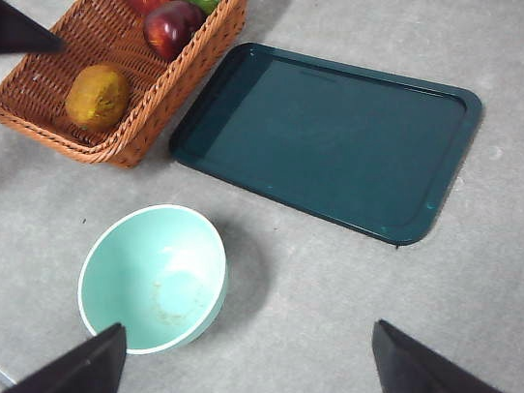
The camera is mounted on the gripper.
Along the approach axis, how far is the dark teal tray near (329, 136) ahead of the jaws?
About 31.4 cm along the axis.
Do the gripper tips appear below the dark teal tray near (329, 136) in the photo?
Yes.
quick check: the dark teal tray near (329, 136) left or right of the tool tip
Pretty sure it's right.
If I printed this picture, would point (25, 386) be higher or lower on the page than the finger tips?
In the picture, point (25, 386) appears lower than the finger tips.
